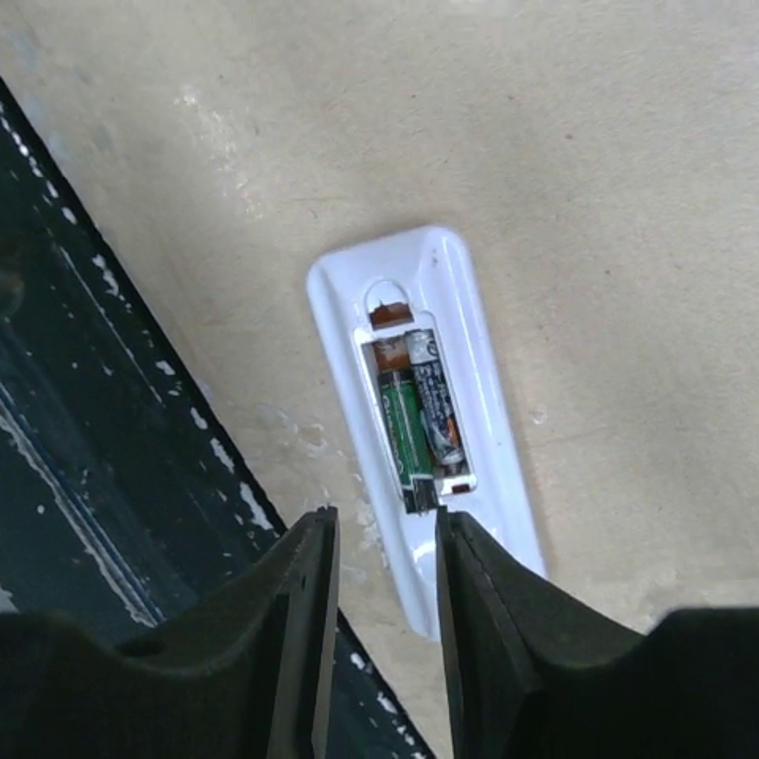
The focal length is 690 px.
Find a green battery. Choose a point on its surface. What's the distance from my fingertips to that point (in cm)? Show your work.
Where the fingertips would meet: pixel (388, 510), depth ≈ 14.8 cm
Green battery: pixel (400, 402), depth ≈ 20.3 cm
Ahead = object depth - fingertip depth = 20.3 - 14.8 = 5.5 cm
Right of the fingertips ≈ 0.3 cm
Down from the fingertips ≈ -2.2 cm
Straight-line distance = √(ahead² + right² + down²) = √(5.5² + 0.3² + (-2.2)²) = 5.9 cm
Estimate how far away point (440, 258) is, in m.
0.19
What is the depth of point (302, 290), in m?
0.22
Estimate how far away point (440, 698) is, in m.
0.25
